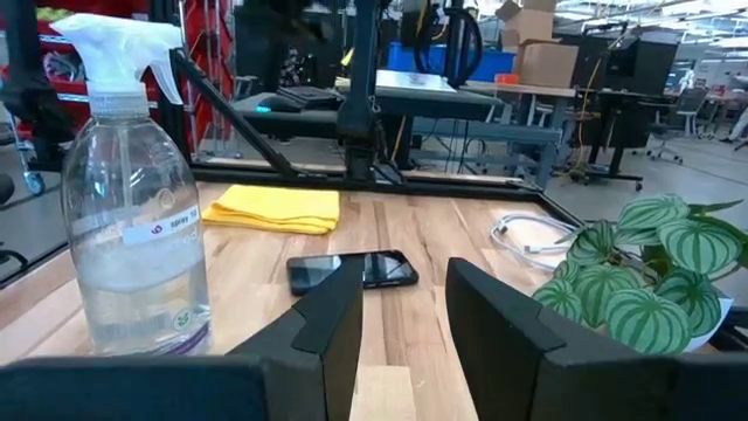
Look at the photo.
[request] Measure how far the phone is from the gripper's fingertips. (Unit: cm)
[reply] About 35.4 cm from the phone.
